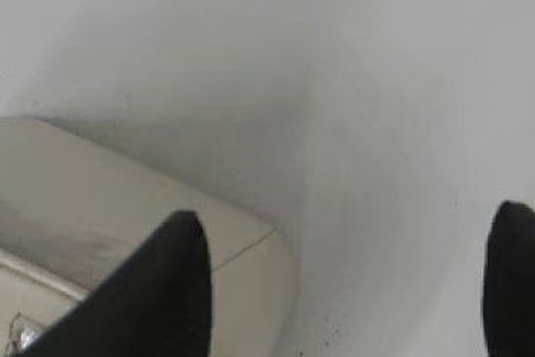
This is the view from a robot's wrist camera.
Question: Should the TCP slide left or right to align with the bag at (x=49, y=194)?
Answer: left

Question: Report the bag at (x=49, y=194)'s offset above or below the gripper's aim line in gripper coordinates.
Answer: 68mm down

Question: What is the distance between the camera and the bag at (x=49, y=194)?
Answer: 275mm

